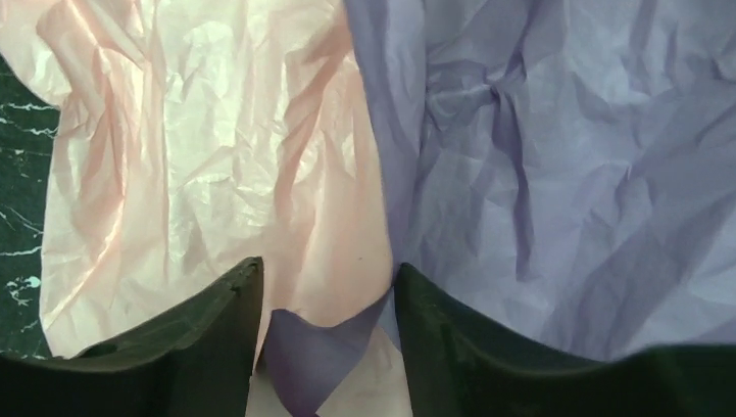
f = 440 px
<question>From this vantage point, how far off is pixel column 589, row 99? I need it in centimetres. Reply in plain English.</question>
<answer>The picture puts pixel column 589, row 99 at a depth of 17.8 centimetres.</answer>
<question>I'd like the distance from the camera to pixel column 707, row 94. I need it in centimetres. Reply in plain English.</question>
<answer>Pixel column 707, row 94 has a depth from the camera of 17.2 centimetres.</answer>
<question>depth from camera for pixel column 701, row 1
I need it in centimetres. Reply in plain English.</question>
<answer>Pixel column 701, row 1 lies at roughly 16.4 centimetres from the camera.</answer>
<question>Quick one: depth of pixel column 159, row 129? I need it in centimetres. Reply in plain English.</question>
<answer>The z-distance from the camera to pixel column 159, row 129 is 16.7 centimetres.</answer>
<question>Please compute the straight-line distance between pixel column 386, row 283 and pixel column 672, row 189. I need it in centimetres. Reply in plain English.</question>
<answer>From pixel column 386, row 283 to pixel column 672, row 189 it is 11.8 centimetres.</answer>
<question>What's the camera's distance to pixel column 672, row 189? I need it in centimetres. Reply in plain English.</question>
<answer>Pixel column 672, row 189 sits 18.0 centimetres from the camera.</answer>
